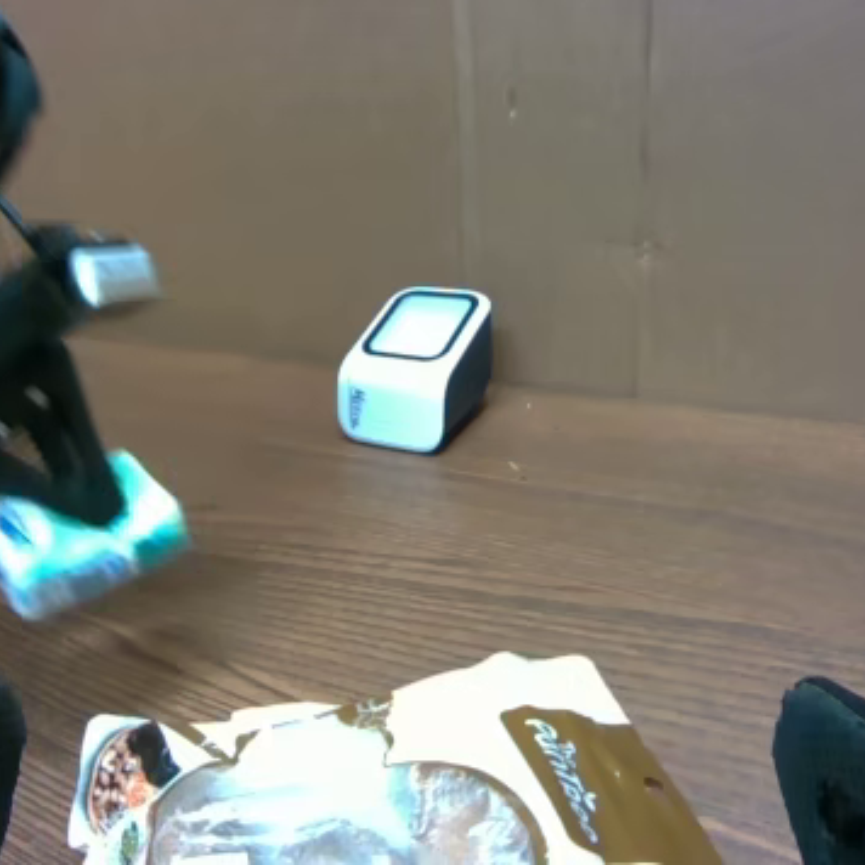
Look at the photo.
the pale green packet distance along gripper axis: 7 inches
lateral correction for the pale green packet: Left by 5 inches
